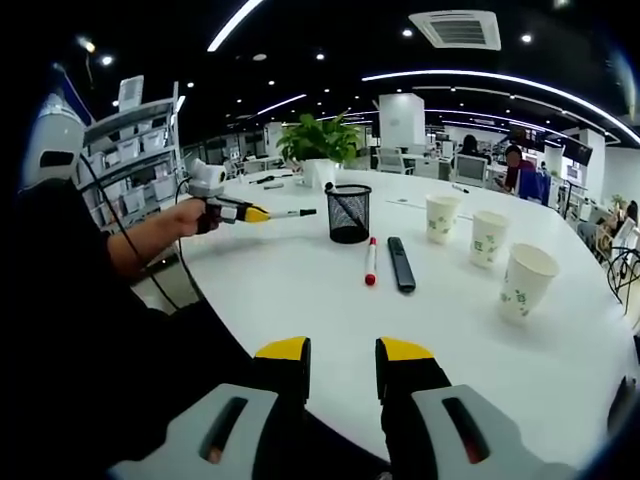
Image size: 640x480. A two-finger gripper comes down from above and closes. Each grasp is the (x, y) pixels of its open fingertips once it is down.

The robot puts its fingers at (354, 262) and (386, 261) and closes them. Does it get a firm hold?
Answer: Yes

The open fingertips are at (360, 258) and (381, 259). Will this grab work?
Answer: Yes

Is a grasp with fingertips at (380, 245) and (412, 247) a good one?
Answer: No

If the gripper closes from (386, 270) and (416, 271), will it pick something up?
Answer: Yes

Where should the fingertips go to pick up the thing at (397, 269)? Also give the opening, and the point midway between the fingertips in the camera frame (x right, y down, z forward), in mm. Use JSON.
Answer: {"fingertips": [[385, 262], [412, 262]], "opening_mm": 44, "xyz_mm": [100, 29, 324]}

